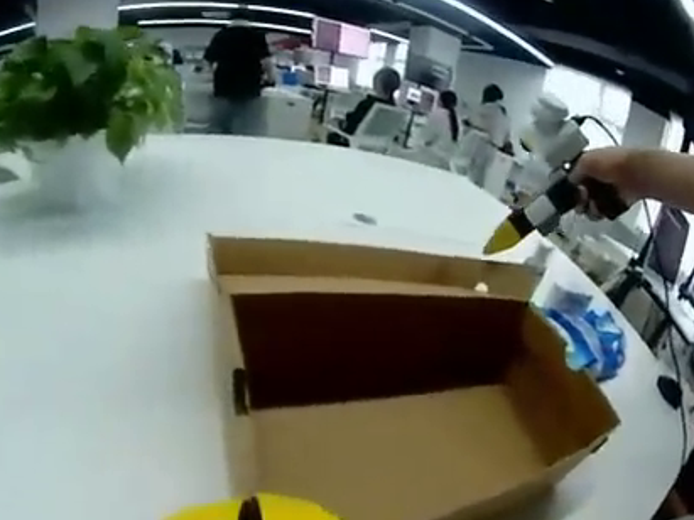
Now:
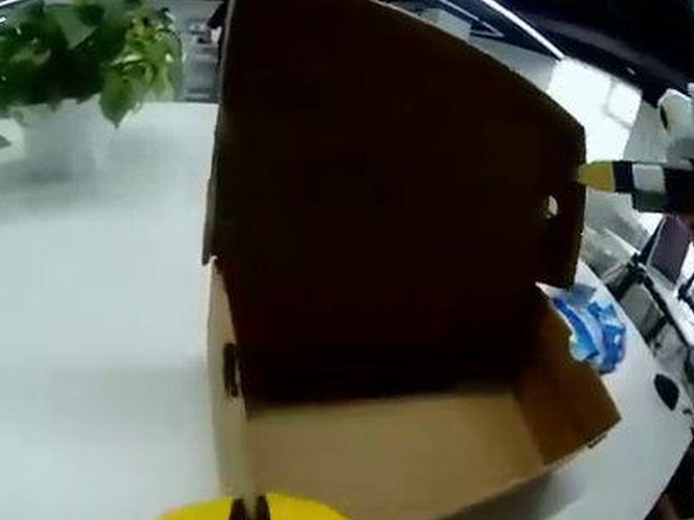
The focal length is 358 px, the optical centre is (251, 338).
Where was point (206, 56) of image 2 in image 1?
[204, 86]
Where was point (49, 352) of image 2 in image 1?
[65, 369]
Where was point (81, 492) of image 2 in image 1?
[97, 496]
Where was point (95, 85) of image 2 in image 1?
[100, 121]
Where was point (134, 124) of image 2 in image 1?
[138, 157]
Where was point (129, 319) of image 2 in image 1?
[140, 339]
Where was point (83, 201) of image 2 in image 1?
[92, 231]
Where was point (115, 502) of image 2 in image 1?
[130, 504]
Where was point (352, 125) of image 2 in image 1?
moved
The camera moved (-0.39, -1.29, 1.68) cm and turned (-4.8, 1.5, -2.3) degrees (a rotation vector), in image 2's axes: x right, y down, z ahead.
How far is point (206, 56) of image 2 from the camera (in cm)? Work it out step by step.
In image 1: (204, 86)
Lens distortion: too large to triangulate
Depth by eye ≈ 225.9 cm
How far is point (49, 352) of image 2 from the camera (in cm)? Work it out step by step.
In image 1: (65, 369)
Lens distortion: too large to triangulate
Depth by eye ≈ 24.4 cm
